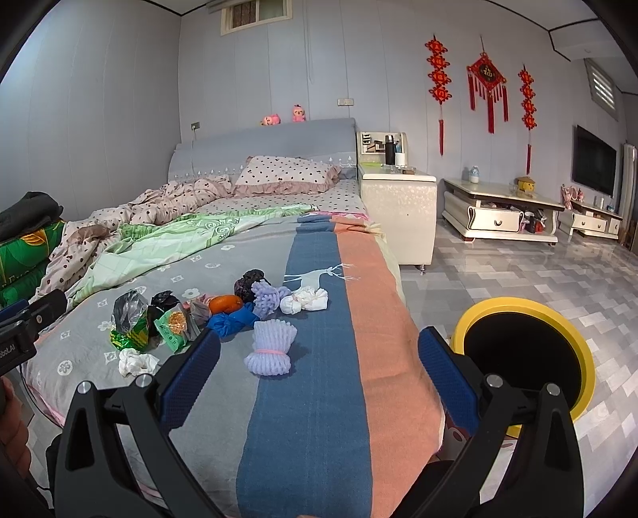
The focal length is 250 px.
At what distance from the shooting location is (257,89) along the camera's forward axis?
2058mm

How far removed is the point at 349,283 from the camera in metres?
0.486

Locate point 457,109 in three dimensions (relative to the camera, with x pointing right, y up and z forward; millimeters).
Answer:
(1409, 1544, 1893)

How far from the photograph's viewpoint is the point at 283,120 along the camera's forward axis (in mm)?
2201

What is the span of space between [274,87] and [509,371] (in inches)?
108.32

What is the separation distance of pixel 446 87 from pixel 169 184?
2.813 metres

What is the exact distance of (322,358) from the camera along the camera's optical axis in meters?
0.319

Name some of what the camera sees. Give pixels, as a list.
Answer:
- lavender foam fruit net [271, 351]
- round yellow-rimmed black bin [526, 355]

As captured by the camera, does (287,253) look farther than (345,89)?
No

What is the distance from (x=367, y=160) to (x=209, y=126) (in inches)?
70.74

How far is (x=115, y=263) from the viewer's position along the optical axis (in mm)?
586

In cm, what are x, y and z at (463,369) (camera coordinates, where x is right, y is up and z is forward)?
(5.2, -4.0, 7.2)

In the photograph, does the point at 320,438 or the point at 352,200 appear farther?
the point at 352,200

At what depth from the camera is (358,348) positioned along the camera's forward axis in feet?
1.086

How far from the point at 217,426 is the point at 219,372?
93 millimetres

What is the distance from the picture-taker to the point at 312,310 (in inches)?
16.47

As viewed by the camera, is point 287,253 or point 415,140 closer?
point 287,253

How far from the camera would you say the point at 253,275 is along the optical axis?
0.463 metres
